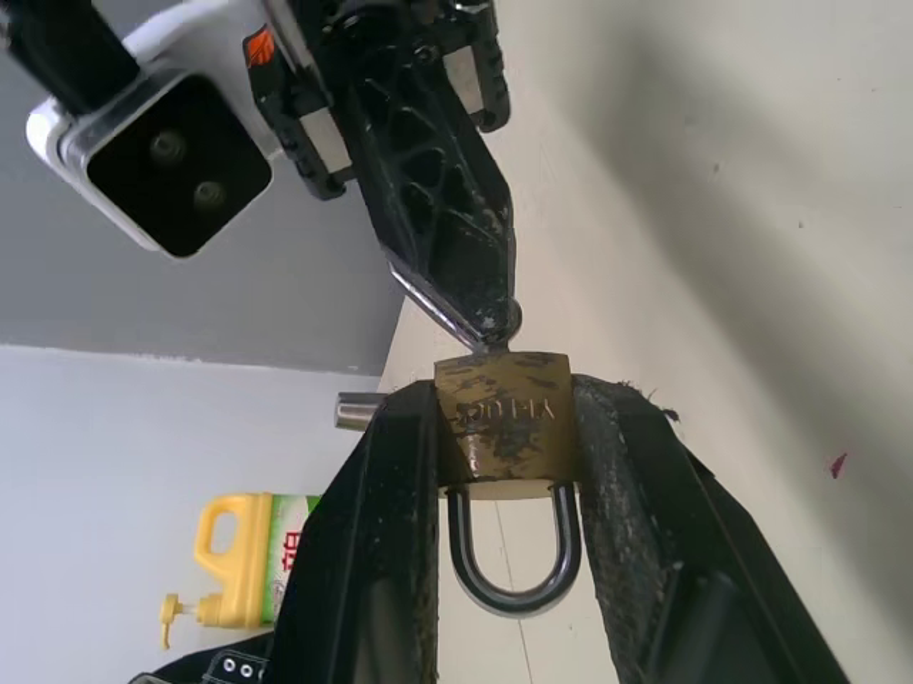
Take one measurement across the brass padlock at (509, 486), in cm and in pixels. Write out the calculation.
Physical size ≈ 4.3 cm
Endpoints: (505, 351), (514, 616)
Size in pixels = sqrt((514 - 505)^2 + (616 - 351)^2) = 265 px
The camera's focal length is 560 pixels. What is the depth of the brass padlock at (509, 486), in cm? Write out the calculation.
Depth = focal length * physical size / size in pixels = 560 * 4.3 / 265 = 9.1 cm
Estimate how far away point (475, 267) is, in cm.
10.8
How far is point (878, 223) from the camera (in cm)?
13.2
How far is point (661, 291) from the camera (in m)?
0.21
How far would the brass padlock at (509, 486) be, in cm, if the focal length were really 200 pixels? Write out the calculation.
Depth = focal length * physical size / size in pixels = 200 * 4.3 / 265 = 3.2 cm
